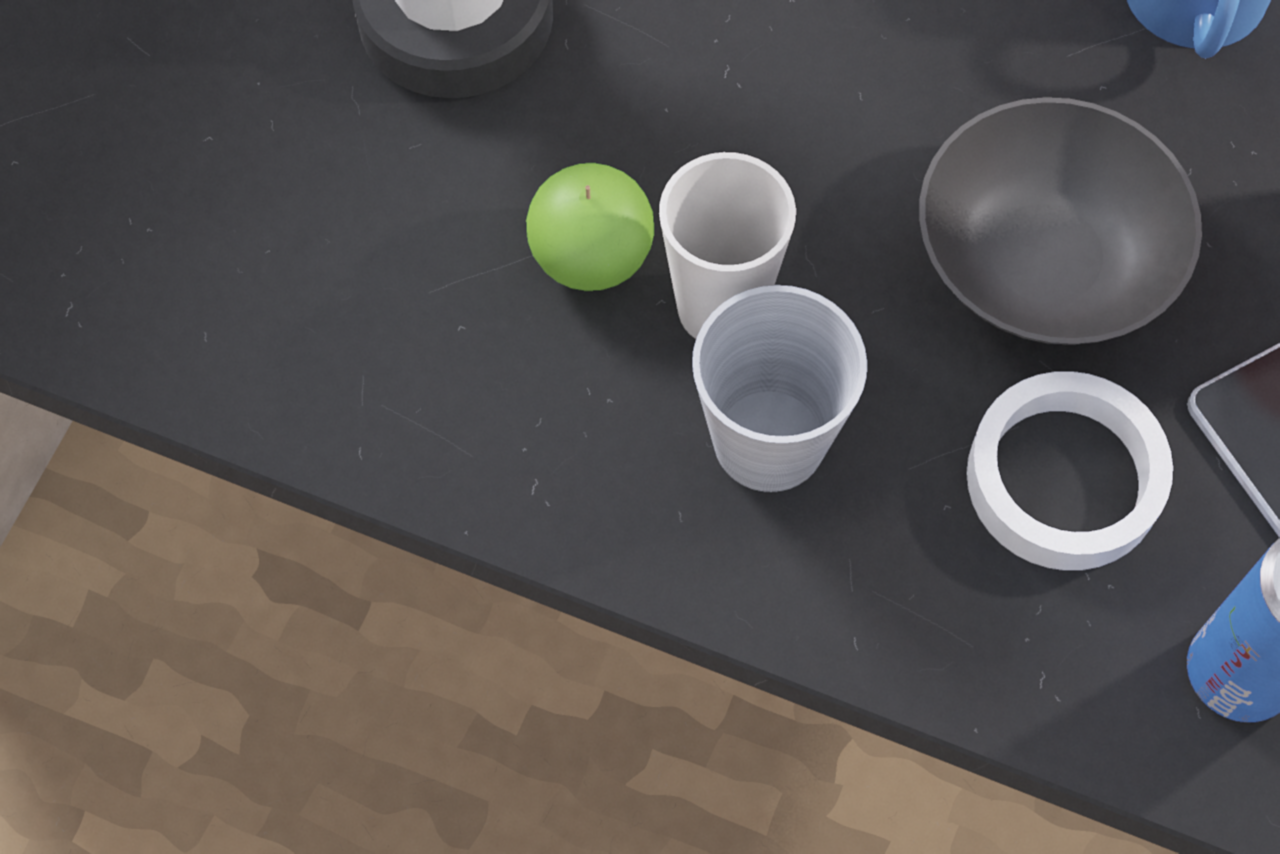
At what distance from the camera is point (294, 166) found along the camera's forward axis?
1063 mm

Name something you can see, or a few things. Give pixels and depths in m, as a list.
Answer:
- bowl [1060,220]: 1.041 m
- cup [777,383]: 0.995 m

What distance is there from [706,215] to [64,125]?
1.210 feet

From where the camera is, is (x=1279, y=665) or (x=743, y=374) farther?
(x=743, y=374)

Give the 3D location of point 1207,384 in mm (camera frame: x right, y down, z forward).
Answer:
(291, -22, 997)

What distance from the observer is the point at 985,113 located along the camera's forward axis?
102.3 centimetres

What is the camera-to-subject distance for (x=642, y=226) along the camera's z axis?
993 mm

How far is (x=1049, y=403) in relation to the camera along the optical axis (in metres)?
0.99

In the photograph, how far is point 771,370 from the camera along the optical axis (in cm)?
98.5

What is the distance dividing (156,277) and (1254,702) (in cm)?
59.7

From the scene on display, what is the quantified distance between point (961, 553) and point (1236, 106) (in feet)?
1.02

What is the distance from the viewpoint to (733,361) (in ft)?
3.17

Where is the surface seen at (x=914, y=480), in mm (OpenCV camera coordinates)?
(139, 27, 986)

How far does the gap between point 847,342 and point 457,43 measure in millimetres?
289

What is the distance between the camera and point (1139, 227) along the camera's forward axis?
1029mm

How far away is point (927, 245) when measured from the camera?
0.99 metres

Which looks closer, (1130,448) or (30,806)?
(1130,448)

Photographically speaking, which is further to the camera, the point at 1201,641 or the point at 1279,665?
the point at 1201,641
